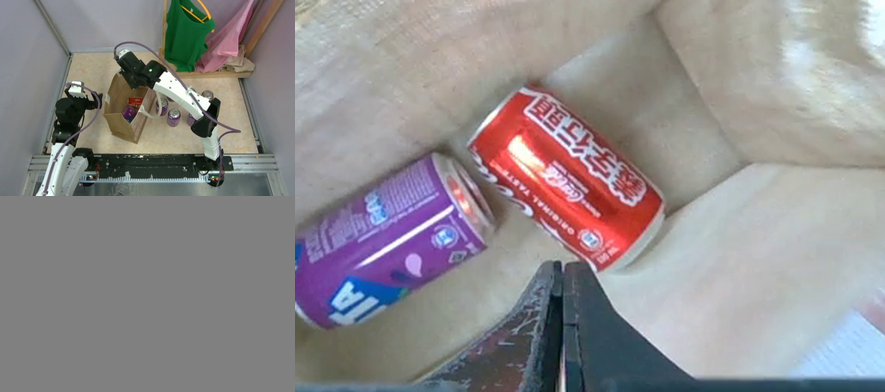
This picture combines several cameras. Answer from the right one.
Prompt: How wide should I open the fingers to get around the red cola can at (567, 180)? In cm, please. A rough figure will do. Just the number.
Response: 6

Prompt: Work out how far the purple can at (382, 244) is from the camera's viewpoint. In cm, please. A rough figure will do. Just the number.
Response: 32

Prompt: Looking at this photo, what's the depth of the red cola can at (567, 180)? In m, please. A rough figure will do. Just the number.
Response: 0.33

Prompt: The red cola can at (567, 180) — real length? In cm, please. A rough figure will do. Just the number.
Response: 11

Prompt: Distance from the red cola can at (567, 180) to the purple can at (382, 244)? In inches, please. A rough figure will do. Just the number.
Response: 4

